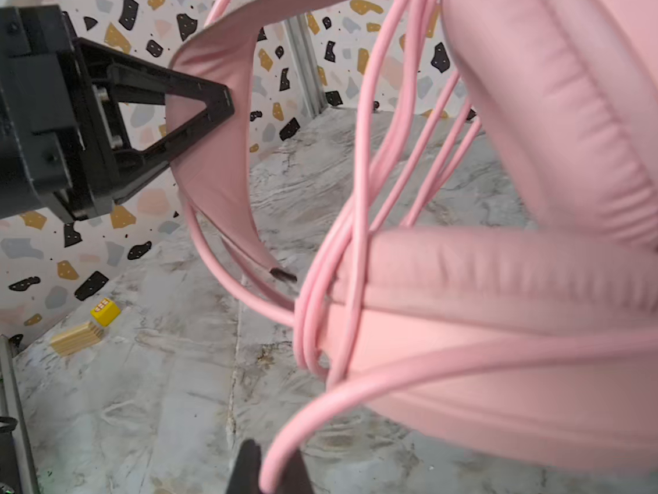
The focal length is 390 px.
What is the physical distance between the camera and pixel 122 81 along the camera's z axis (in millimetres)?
173

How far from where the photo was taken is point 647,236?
97 mm

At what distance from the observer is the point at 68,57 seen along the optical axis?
0.135m

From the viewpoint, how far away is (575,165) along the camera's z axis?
98 mm

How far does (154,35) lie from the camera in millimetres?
605

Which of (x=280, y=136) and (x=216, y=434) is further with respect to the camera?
(x=280, y=136)

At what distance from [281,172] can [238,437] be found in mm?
439

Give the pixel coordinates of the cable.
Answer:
(444, 360)

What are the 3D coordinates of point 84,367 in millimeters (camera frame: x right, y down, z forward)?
(-316, 145, 465)

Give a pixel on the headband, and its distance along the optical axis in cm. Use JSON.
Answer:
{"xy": [221, 179], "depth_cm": 20.5}

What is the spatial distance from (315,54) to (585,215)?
0.797 meters

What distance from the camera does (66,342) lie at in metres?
0.480

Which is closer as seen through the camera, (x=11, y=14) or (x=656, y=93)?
(x=656, y=93)

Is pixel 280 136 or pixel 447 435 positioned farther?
pixel 280 136

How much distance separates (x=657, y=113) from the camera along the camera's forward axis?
87mm

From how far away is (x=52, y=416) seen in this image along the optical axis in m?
0.423

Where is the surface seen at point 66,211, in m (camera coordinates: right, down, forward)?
(-0.118, -0.015, 0.159)

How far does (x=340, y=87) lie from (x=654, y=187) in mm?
781

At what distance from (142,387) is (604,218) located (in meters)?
0.451
